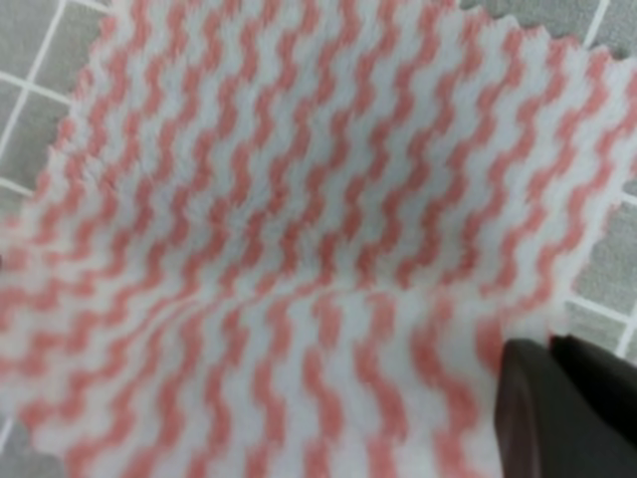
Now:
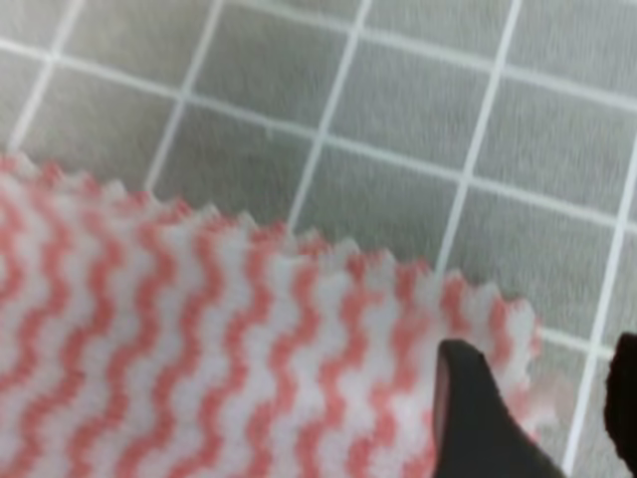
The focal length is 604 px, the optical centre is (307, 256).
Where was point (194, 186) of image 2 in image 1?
out of view
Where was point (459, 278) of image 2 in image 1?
[604, 52]
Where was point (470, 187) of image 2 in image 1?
out of view
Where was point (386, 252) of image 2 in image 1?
[541, 27]
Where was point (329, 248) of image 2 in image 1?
[490, 22]
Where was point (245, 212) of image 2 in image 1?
out of view
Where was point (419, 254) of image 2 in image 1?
[570, 30]
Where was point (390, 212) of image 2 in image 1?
out of view
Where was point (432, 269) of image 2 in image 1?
[581, 43]
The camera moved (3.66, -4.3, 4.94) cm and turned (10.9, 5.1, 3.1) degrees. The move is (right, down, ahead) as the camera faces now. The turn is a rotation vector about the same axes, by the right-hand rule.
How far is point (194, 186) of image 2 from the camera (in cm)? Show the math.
Same point in image 1: out of view, so can't triangulate
Depth: about 20.6 cm
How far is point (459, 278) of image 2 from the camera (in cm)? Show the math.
Same point in image 1: (604, 52)
Lens distortion: small
Corrected for the turn = (604, 52) rotated by (-10.9, -5.1, -3.1) degrees = (521, 166)
Parallax in y = 166 - 278 = -112 px
Pixels from centre = 166 - 256 = -90 px
Depth = (focal length * move down - pixels from centre * move ahead) / parallax = (604 * (-4.3) - (-90) * 4.94) / (-112) = (-2597.2 - (-444.6)) / (-112) = -2152.6 / (-112) = 19.2 cm
